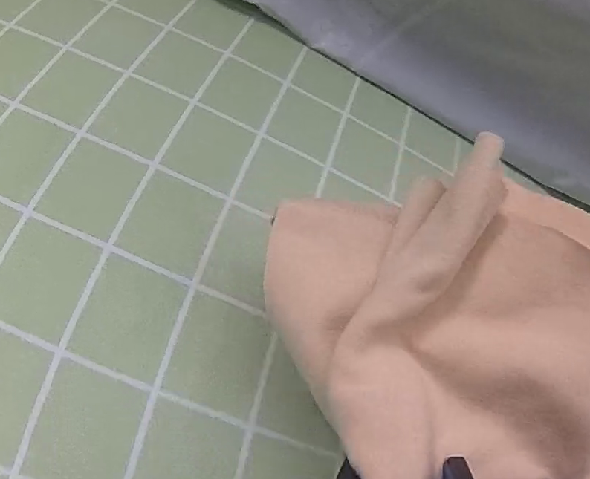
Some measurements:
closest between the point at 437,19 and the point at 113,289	point at 113,289
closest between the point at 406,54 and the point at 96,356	point at 96,356
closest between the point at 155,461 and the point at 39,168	point at 155,461
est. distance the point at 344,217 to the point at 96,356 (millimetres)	84
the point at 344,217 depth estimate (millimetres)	153
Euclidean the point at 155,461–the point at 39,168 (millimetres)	109
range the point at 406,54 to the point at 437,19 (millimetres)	29
